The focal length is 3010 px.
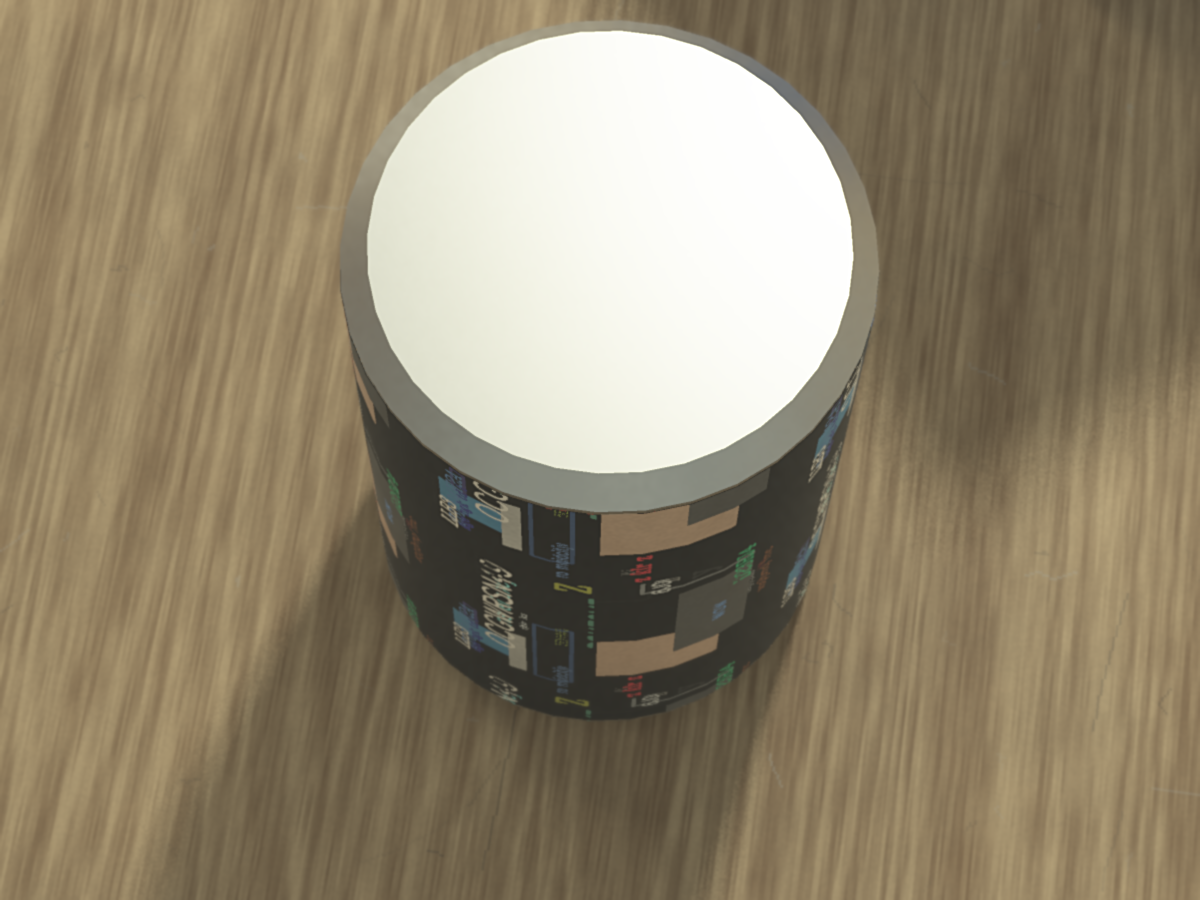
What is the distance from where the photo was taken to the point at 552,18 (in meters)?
0.55

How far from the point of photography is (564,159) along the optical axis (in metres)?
0.41

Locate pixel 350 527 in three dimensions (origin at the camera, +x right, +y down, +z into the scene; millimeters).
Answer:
(-42, 13, 511)

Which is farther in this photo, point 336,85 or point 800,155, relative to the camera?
point 336,85

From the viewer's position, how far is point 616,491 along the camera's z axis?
399 mm

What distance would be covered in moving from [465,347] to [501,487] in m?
0.02

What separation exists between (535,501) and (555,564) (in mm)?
24

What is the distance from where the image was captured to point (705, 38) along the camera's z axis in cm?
42.5

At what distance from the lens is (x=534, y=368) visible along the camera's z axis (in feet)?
1.32

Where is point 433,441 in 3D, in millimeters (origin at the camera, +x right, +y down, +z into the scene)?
(-22, -1, 402)

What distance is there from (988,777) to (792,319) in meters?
0.12

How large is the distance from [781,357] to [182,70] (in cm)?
17.9

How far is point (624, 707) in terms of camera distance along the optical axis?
48.8 centimetres

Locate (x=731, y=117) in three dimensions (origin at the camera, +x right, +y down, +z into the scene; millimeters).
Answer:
(18, -46, 417)

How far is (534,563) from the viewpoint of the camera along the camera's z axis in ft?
1.39

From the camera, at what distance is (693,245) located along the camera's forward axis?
1.344ft

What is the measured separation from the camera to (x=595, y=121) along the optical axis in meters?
0.42

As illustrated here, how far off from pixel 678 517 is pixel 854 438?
0.387 ft

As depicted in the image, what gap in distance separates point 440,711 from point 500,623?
0.05 m

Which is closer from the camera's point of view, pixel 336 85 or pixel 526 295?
pixel 526 295
